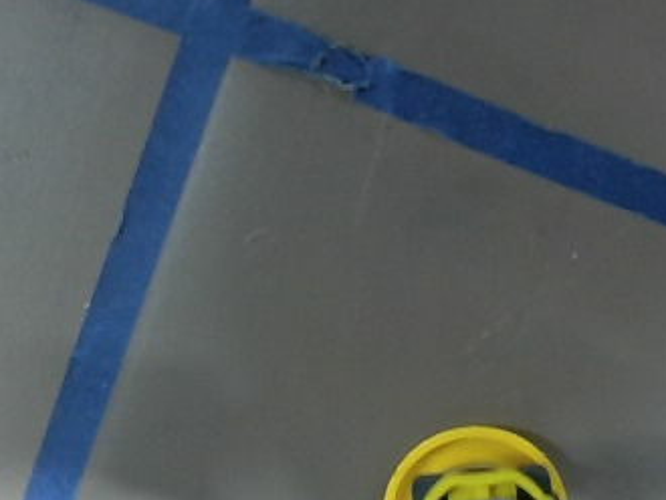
Input: For this image, is pixel (350, 319) less than 30cm away from the camera? Write 1 for yes and 0 for no.
Output: 1
Input: Report the depth value at pixel (602, 303). Report lengths in centimetres. Reply in plain English.
Output: Maybe 19.1cm.
Input: So how far away from us is pixel (23, 257) in this picture? Report lengths in centimetres. Reply in plain English.
Output: It's about 19.9cm away.
Input: What's the distance from my viewpoint to pixel (245, 271)? Report lengths in centimetres. Reply in plain English.
Output: Approximately 19.6cm.
Input: pixel (404, 494) further than 30cm from cam
Write 1 for yes and 0 for no.
Output: 0
Input: From the camera, how far is pixel (73, 218)? Report lengths in centimetres. Reply in plain English.
Output: Close to 19.7cm.
